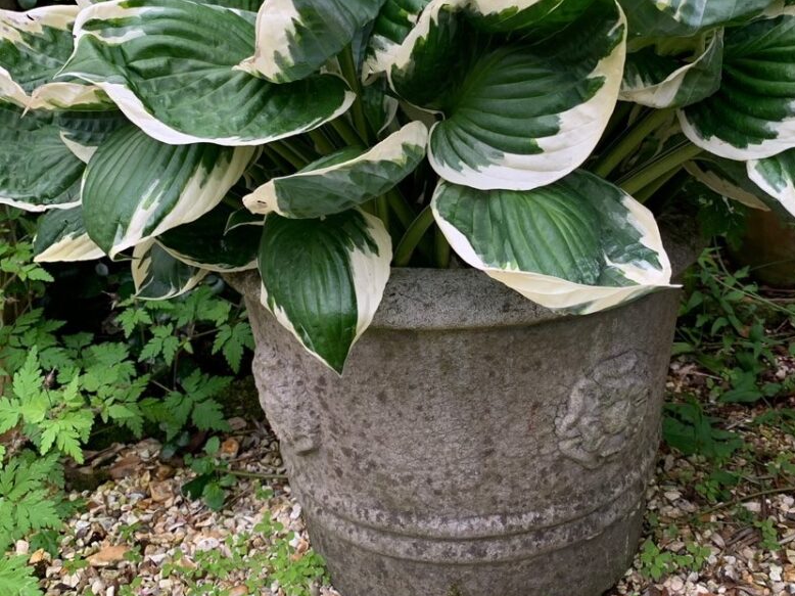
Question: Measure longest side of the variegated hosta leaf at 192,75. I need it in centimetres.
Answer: The real-world length of the variegated hosta leaf at 192,75 comes to approximately 21.2 centimetres.

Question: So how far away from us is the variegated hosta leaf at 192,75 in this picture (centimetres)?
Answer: In camera coordinates, the variegated hosta leaf at 192,75 has a depth of 97.6 centimetres.

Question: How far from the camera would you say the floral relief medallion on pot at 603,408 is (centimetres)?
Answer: The floral relief medallion on pot at 603,408 sits 117.3 centimetres from the camera.

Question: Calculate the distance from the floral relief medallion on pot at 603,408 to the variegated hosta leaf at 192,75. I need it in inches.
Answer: Between the floral relief medallion on pot at 603,408 and the variegated hosta leaf at 192,75, the distance is 19.4 inches.

